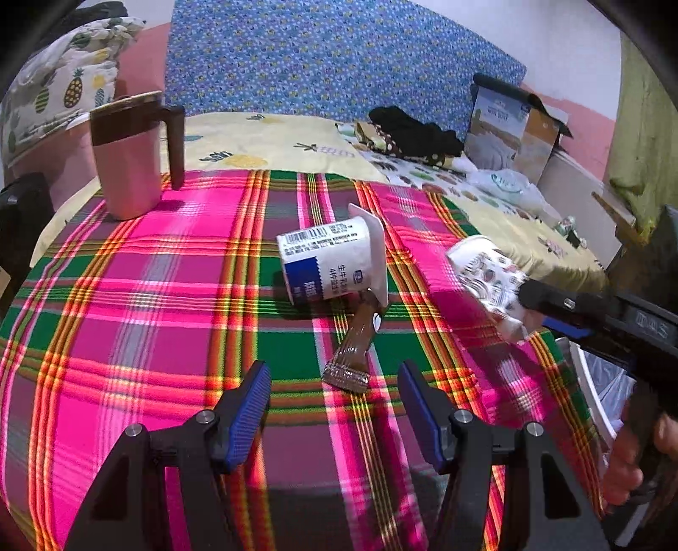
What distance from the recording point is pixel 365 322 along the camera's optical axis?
0.544 feet

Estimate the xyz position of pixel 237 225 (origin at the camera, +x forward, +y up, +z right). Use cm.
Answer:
(23.1, 6.9, -9.5)

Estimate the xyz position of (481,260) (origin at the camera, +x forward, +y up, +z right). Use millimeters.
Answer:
(166, 27, 104)

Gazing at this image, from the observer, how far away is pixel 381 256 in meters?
0.157

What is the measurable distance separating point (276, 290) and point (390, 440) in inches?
4.94

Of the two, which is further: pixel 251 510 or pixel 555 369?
pixel 555 369

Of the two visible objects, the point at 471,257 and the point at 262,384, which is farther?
the point at 471,257

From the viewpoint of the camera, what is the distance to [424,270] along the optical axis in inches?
9.37

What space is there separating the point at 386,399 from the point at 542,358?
176 millimetres

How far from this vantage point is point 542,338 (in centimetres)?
20.8

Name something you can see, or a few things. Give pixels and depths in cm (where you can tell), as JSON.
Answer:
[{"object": "brown wrapper", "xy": [354, 352], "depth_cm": 15.1}, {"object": "white yogurt cup", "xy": [334, 262], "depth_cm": 15.1}, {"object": "pink mug", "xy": [126, 164]}]

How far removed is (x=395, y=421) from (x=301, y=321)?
8.7 centimetres

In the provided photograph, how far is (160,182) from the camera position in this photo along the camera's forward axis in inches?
8.85

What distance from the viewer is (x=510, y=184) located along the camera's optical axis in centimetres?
82.4

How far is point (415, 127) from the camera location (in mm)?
842

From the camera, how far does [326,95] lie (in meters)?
0.965

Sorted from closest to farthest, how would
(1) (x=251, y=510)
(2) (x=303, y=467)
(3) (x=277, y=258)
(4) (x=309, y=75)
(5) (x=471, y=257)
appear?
(1) (x=251, y=510) → (2) (x=303, y=467) → (5) (x=471, y=257) → (3) (x=277, y=258) → (4) (x=309, y=75)

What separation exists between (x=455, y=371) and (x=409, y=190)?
0.296m
